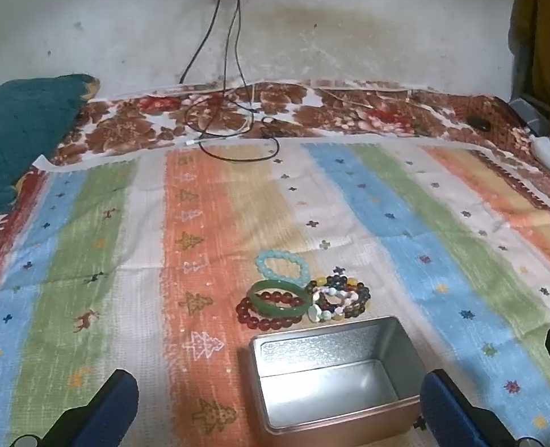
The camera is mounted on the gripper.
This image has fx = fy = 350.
### Point to a floral sheet, then give the depth in cm.
column 330, row 110, 100 cm

### Give a pixel on a teal pillow, and its distance along the optical axis in cm.
column 6, row 147, 64 cm

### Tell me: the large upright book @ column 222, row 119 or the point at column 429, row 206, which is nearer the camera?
Large upright book not visible

### Find the empty silver tin box. Give the pixel, then the depth in cm.
column 332, row 391, 30 cm

### distance camera the striped cloth @ column 103, row 255
Measure in cm. Roughly is fine.
46

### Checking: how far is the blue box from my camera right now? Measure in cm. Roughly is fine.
No blue box in this image

### Is distance camera to the point at column 340, row 257 smaller than 30 cm? Write 1 for yes and 0 for no.
0

